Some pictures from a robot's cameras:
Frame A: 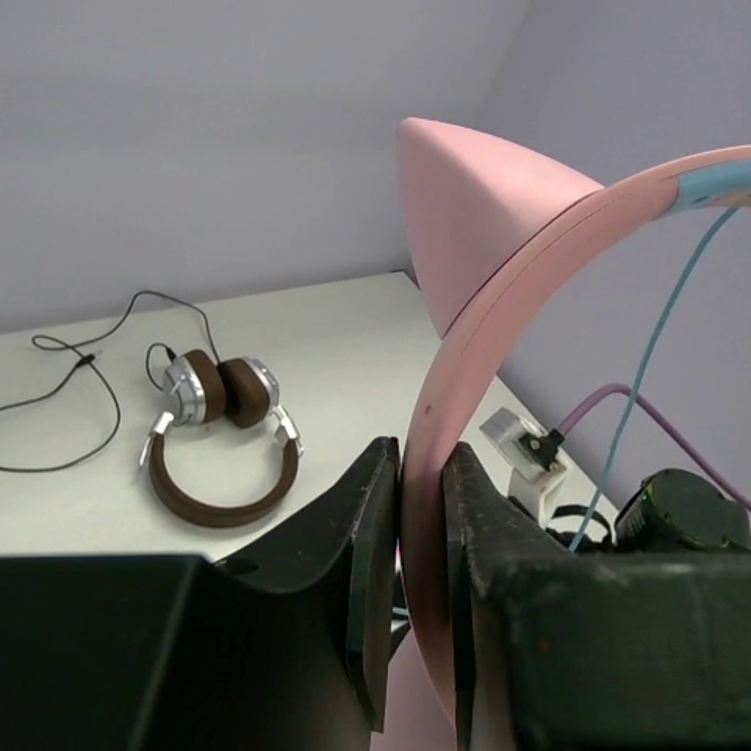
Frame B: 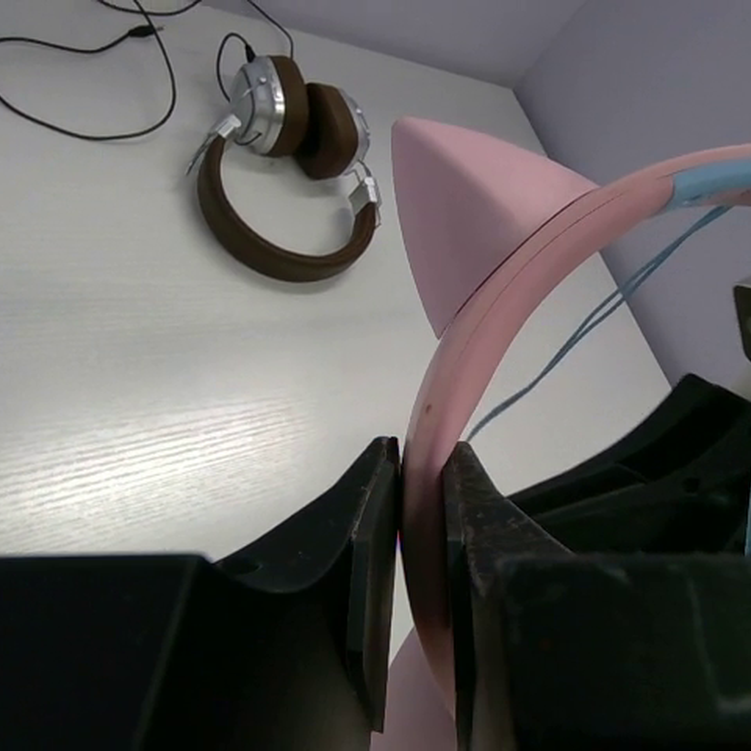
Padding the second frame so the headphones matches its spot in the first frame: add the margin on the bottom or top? Top
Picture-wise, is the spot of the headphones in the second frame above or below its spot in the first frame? Above
